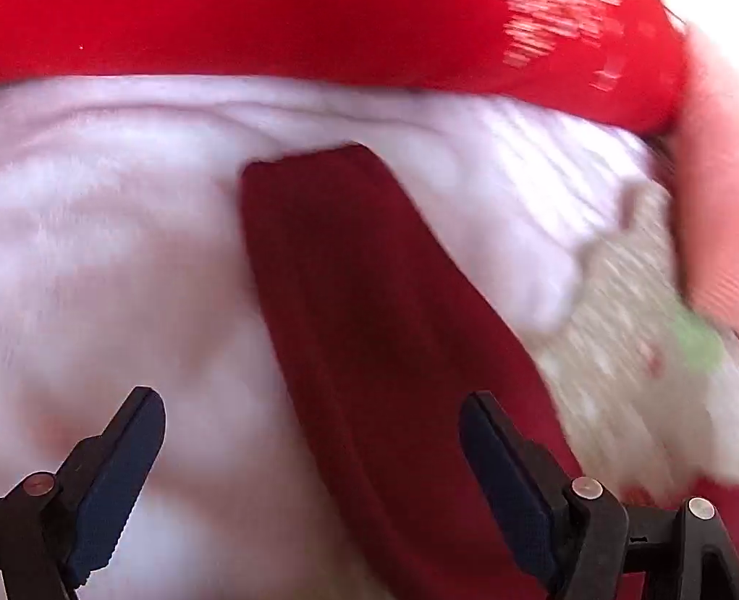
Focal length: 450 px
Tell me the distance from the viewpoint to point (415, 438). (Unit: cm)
It's about 14.3 cm away.
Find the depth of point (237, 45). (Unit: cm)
Estimated at 16.1 cm.
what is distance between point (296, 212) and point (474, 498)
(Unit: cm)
12.2 cm or so.
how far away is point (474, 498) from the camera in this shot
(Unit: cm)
Roughly 13.9 cm from the viewpoint.
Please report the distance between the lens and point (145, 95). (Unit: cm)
It's about 16.8 cm away.
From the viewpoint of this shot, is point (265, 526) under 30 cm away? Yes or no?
Yes
